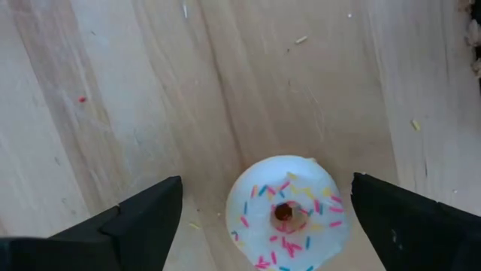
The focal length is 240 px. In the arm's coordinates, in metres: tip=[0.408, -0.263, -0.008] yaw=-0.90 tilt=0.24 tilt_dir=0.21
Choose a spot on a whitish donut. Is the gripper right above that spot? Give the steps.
Whitish donut: at (288, 213)
Where the gripper would land: (265, 180)
Offset right in the image ≈ 0.007 m
Offset up in the image ≈ -0.009 m
Image right, in the arm's axes = (cos(yaw), sin(yaw)) = (cos(-0.90), sin(-0.90)) = (0.622, -0.783)
Image up, in the arm's axes = (-sin(yaw), cos(yaw)) = (0.783, 0.622)
Move = offset right × image right + offset up × image up = 0.007 × (0.622, -0.783) + (-0.009) × (0.783, 0.622) = (-0.003, -0.011) m
Target = tip + move = (0.408, -0.263) + (-0.003, -0.011) = (0.405, -0.274) m
Length of the move = √((-0.003)² + (-0.011)²) = 0.011 m
Lined up (within 0.02 m)? 0.011 < 0.02, so yes
